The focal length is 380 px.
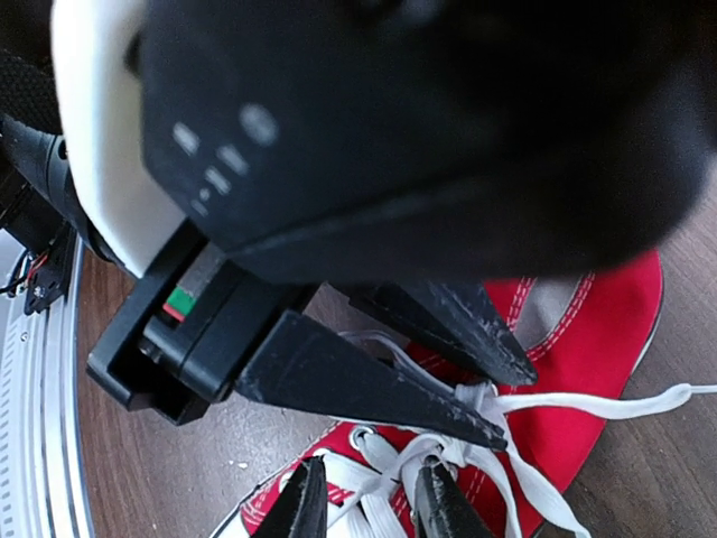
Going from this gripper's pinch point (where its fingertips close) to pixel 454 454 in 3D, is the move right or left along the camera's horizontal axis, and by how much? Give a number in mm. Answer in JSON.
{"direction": "right", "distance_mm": 27}

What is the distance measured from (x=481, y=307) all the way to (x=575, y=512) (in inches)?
4.34

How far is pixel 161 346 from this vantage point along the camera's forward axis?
0.065 m

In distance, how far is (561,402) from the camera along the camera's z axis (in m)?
0.114

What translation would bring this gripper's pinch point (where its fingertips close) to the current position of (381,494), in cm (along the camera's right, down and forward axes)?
(0.4, 1.8, 1.4)

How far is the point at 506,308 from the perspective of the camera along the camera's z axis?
131 millimetres

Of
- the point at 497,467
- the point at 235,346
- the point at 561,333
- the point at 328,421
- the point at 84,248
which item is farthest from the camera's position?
the point at 84,248

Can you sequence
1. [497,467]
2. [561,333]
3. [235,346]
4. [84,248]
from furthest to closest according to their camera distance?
1. [84,248]
2. [561,333]
3. [497,467]
4. [235,346]

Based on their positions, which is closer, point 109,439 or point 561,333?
point 561,333

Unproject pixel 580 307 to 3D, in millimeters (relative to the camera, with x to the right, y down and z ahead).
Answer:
(83, 16, 130)

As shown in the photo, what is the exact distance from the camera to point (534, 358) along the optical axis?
0.131m

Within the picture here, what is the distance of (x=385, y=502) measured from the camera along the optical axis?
10.6cm

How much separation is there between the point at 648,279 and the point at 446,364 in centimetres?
8.9

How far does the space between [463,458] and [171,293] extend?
0.097m

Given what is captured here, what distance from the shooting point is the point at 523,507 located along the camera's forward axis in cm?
10.1

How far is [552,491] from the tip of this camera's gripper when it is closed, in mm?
63

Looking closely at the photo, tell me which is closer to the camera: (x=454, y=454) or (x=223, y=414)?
(x=454, y=454)

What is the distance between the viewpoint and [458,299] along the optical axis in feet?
0.296

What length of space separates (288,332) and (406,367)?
0.221 ft

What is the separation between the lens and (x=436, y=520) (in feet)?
0.218

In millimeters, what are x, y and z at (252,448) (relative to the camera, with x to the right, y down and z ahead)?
(-55, 90, 169)

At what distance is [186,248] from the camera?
0.072 m

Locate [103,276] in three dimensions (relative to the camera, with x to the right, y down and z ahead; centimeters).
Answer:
(-22.6, 0.8, 27.6)

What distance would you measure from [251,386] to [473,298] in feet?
0.186

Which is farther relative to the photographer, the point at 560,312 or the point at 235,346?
the point at 560,312

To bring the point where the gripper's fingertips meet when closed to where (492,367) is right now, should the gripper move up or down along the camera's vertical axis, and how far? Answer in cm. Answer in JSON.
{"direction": "up", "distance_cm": 2.5}
